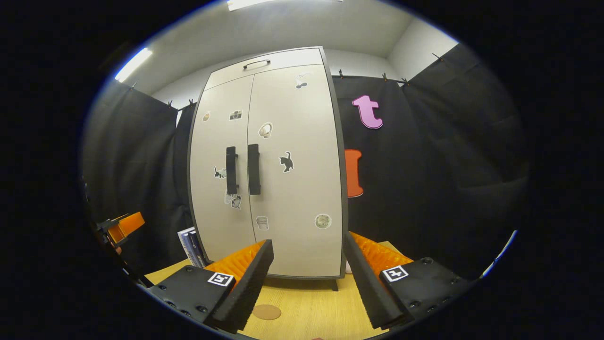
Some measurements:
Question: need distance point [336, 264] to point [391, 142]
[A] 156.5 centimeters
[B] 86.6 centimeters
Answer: [B] 86.6 centimeters

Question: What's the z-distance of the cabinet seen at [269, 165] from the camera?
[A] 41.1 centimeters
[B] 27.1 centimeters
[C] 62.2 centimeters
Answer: [A] 41.1 centimeters

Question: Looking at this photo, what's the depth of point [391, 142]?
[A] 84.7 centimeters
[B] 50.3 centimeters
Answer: [A] 84.7 centimeters

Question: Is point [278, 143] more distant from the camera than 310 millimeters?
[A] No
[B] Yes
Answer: [B] Yes

